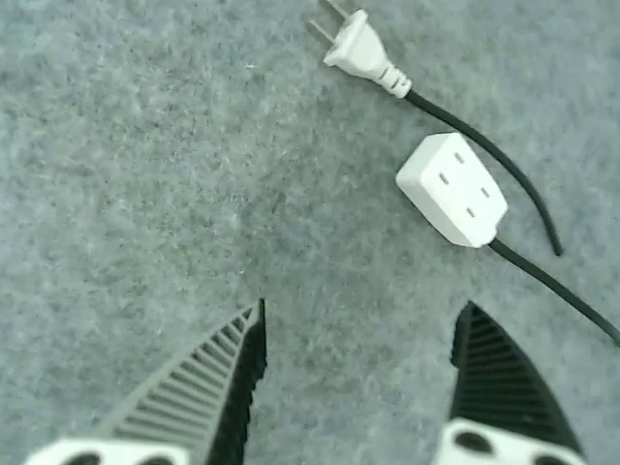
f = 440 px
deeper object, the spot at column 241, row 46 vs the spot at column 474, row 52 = spot at column 474, row 52
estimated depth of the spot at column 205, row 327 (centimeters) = 17.3
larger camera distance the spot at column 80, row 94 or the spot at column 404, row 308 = spot at column 404, row 308
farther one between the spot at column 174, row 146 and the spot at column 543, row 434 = spot at column 174, row 146
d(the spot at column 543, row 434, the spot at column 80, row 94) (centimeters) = 16.7
